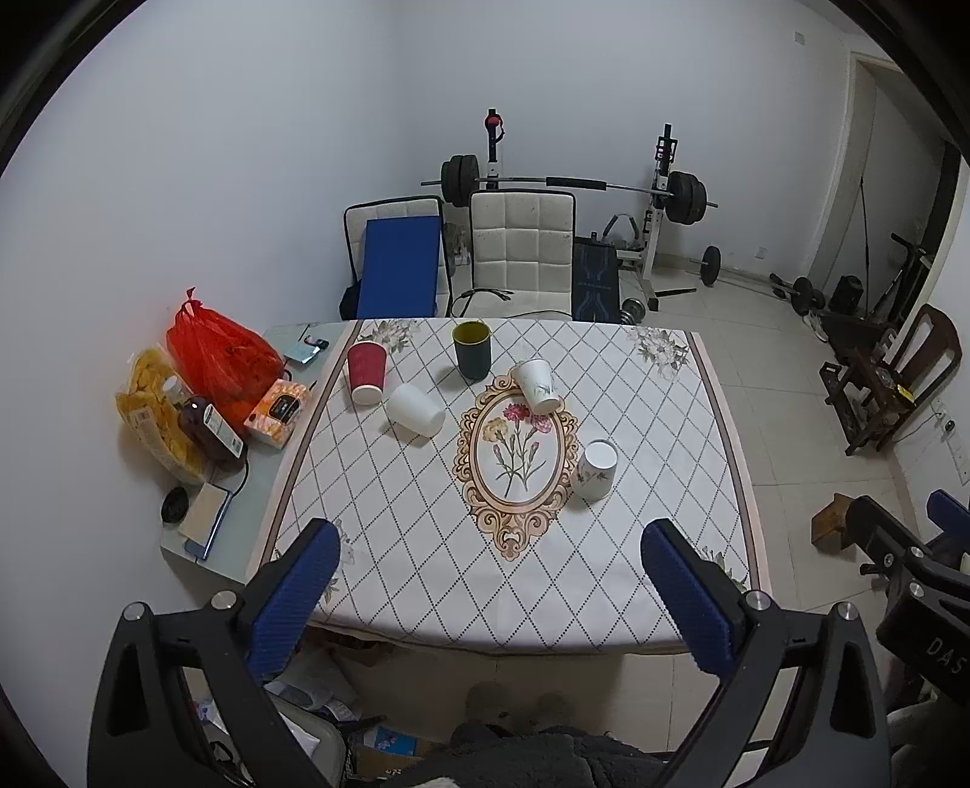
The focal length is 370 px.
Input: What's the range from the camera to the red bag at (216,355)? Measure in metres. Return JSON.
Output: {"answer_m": 0.643}
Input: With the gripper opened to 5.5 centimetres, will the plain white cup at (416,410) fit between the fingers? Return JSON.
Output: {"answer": false}
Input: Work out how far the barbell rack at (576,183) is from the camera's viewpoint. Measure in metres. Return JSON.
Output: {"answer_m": 1.813}
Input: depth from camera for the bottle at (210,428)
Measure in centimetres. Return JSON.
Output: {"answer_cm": 56.9}
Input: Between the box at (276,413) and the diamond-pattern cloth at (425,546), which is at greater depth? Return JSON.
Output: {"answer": "box"}
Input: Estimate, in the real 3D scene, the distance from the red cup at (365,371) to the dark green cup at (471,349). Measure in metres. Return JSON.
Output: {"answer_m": 0.224}
